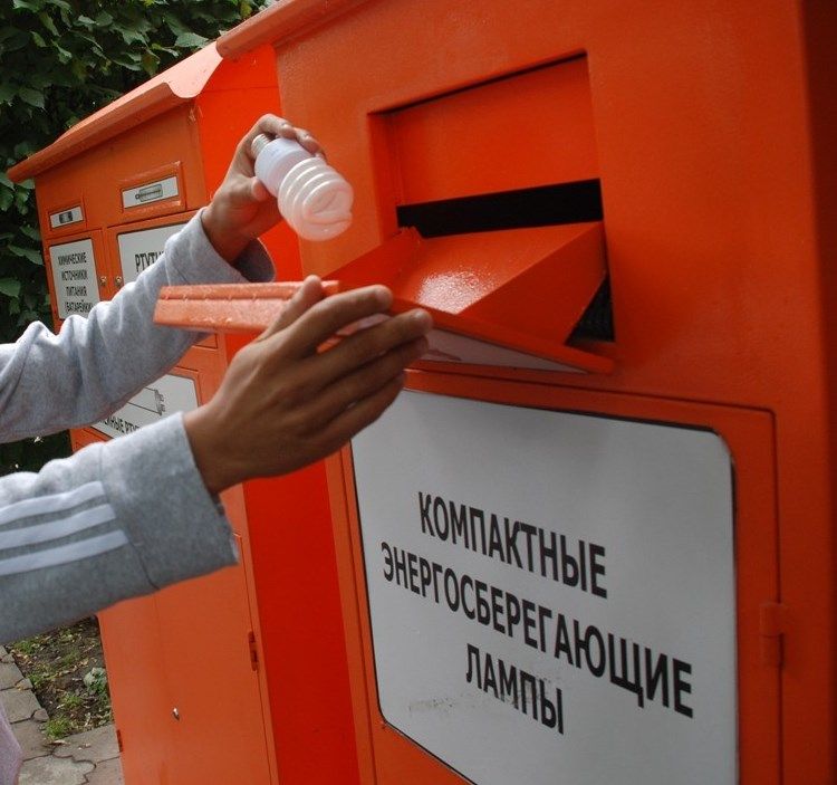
camera proximity the black slot opening at x=507, y=209 vs the container roof at x=125, y=112: the black slot opening
